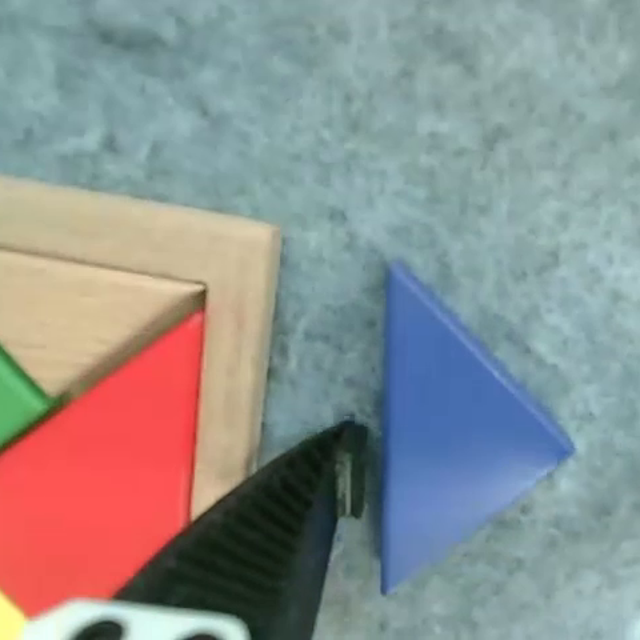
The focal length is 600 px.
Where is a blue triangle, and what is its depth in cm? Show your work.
Location: (471, 443)
Edges: (383, 428), (561, 430)
Size in the image = √((561 − 383)² + (430 − 428)²) = 178 px
Actual size ≈ 3.1 cm
Distance = focal length × actual size / size in the image = 600 × 3.1 / 178 = 10.4 cm
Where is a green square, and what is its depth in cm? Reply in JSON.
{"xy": [3, 400], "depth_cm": 10.4}
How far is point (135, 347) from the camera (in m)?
0.103
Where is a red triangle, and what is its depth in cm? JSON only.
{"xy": [74, 507], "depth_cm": 11.1}
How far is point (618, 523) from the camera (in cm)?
12.0
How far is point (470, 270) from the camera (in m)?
0.106
